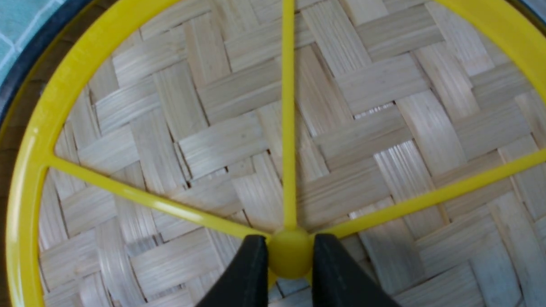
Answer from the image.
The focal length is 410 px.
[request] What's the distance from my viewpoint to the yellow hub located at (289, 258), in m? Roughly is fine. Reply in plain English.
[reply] The camera sees the yellow hub located at (289, 258) at a depth of 0.11 meters.
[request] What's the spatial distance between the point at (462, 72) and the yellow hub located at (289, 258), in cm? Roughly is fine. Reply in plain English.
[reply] The point at (462, 72) and the yellow hub located at (289, 258) are 8 centimeters apart.
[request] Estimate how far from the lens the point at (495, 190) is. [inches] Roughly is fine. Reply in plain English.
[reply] From the viewpoint of this photo, the point at (495, 190) is 5 inches away.
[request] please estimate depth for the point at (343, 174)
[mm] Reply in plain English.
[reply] The point at (343, 174) has a depth from the camera of 122 millimeters.
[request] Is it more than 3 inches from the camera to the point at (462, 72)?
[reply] yes
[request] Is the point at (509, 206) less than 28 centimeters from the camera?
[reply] yes
